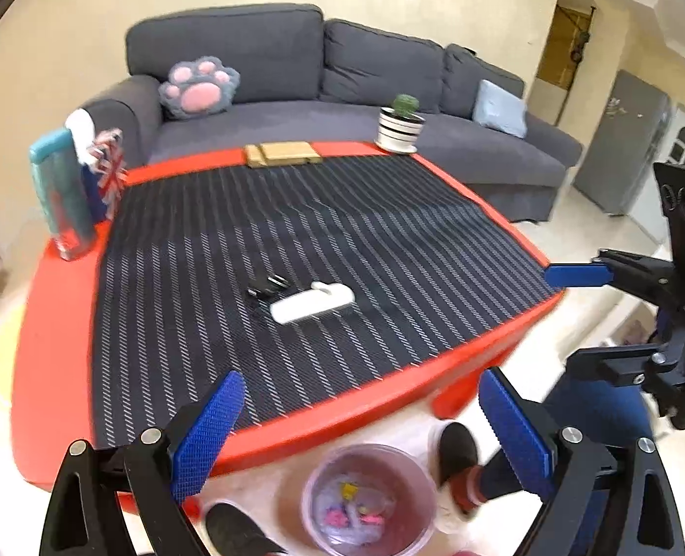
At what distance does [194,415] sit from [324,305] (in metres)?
0.195

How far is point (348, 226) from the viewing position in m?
0.378

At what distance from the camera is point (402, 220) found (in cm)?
41.1

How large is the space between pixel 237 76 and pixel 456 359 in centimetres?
110.7

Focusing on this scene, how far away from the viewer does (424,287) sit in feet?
1.049

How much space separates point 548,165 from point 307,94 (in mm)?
1277

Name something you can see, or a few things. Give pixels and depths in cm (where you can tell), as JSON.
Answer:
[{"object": "clear round trash bin", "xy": [366, 500]}, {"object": "grey sofa", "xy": [358, 87], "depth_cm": 112.3}]

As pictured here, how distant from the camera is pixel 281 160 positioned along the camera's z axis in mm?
489

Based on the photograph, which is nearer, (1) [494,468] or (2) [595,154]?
(1) [494,468]

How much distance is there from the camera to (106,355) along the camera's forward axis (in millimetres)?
200

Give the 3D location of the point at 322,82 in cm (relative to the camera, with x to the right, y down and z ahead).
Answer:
(-10.1, -84.8, 111.1)

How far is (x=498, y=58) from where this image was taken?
1.514 meters

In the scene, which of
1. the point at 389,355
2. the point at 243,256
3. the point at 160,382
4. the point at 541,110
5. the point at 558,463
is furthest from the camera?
the point at 541,110

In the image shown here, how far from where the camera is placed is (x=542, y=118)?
2646 millimetres

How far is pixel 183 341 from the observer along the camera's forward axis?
0.749 ft

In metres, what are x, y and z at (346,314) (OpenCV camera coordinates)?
(0.004, 0.033, 0.275)

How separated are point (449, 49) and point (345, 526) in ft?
6.340
